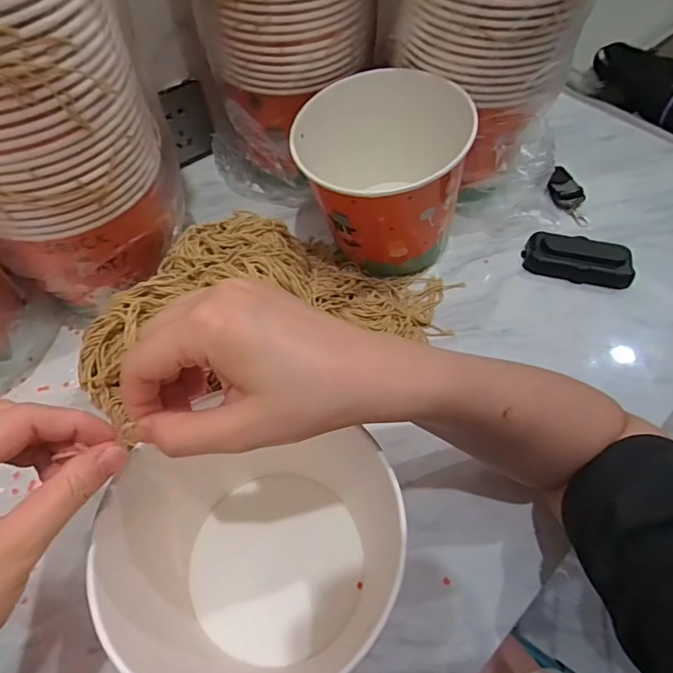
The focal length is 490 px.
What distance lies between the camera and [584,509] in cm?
29.8

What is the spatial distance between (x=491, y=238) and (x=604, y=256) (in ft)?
0.391

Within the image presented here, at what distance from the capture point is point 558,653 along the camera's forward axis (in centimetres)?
84.4

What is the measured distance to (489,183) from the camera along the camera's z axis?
21.02 inches

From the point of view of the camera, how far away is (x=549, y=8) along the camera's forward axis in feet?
1.324

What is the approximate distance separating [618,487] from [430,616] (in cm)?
16.2

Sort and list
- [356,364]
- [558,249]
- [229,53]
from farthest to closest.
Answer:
[558,249] > [229,53] > [356,364]

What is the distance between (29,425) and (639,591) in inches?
13.27

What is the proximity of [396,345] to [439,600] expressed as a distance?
220 millimetres

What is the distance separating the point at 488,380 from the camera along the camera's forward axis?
0.906ft

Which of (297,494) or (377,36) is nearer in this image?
(297,494)

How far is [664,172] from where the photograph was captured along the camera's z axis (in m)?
0.609

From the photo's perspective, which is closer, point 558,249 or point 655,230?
point 558,249

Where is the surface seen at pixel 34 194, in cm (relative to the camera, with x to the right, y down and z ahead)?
(-21.5, -10.1, 34.6)

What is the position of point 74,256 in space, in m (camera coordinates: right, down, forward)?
(-0.215, -0.065, 0.398)

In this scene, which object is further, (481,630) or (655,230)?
(655,230)

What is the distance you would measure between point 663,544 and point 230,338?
0.256 meters

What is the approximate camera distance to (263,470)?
398mm

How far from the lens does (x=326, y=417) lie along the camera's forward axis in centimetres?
22.1

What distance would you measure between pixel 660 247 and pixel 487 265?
204mm

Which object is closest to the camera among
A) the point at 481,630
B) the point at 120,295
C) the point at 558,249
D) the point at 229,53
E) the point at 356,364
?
the point at 356,364

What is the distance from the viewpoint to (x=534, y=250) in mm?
525

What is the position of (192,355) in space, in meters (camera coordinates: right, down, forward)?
(-0.062, 0.008, 0.211)
